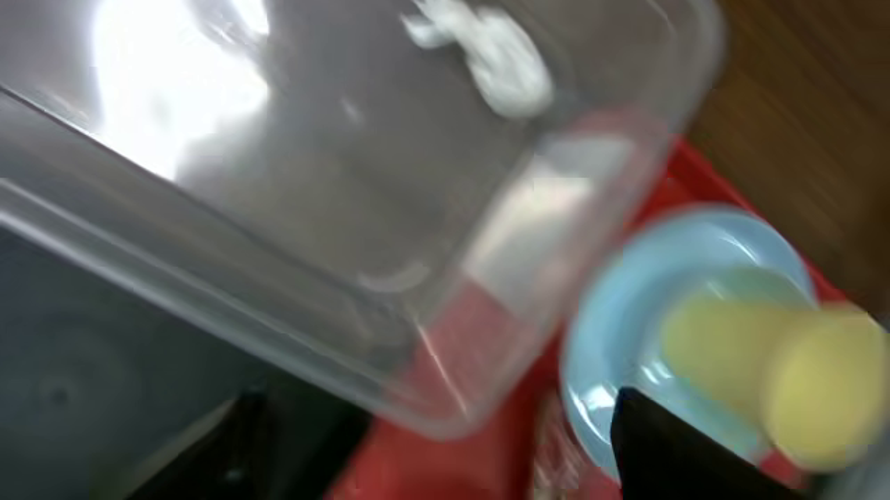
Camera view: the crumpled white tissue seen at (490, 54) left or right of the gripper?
right
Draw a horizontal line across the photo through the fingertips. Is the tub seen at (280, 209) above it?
yes
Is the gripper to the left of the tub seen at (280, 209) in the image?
no
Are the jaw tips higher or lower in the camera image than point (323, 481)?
higher
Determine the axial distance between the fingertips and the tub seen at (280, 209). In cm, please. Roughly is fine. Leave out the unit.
15
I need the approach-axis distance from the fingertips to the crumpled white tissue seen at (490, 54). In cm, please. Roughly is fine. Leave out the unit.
17
